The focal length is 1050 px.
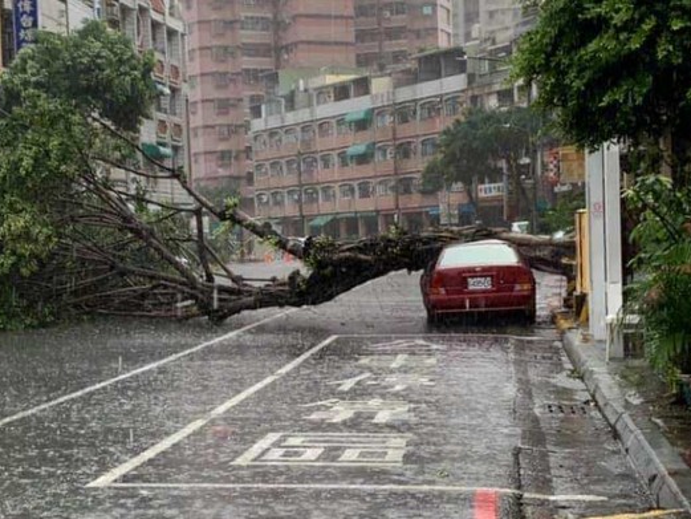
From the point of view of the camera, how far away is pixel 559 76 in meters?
8.96

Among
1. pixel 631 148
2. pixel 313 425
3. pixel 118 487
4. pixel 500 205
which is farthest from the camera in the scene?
pixel 500 205

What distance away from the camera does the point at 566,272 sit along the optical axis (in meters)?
21.2

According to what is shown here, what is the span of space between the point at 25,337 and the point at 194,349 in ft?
12.5

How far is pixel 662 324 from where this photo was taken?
8.62 meters

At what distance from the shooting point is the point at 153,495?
22.2 feet

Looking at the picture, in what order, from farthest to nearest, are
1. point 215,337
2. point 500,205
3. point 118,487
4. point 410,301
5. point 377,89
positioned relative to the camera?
point 377,89 > point 500,205 > point 410,301 > point 215,337 > point 118,487

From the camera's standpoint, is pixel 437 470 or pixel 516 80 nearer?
pixel 437 470

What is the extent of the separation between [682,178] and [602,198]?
2964 mm

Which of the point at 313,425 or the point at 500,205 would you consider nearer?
the point at 313,425

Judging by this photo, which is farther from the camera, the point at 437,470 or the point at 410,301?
the point at 410,301

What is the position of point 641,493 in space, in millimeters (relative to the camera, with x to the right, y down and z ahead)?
(1909, 1507, 6760)

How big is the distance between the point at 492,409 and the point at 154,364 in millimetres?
5768

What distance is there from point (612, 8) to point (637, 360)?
17.4 ft

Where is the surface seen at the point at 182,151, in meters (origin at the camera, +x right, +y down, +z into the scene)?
(-9.26, -6.10, 59.72)

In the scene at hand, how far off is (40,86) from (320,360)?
17635 mm

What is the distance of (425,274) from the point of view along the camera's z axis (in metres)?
19.6

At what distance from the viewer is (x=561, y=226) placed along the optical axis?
28.9 meters

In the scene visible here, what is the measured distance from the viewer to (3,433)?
929 cm

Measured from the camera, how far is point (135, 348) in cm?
1631

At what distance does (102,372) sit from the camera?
13.5m

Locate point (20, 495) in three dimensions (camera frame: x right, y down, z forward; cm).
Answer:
(-213, 155, 690)

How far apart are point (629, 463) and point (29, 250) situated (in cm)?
1306
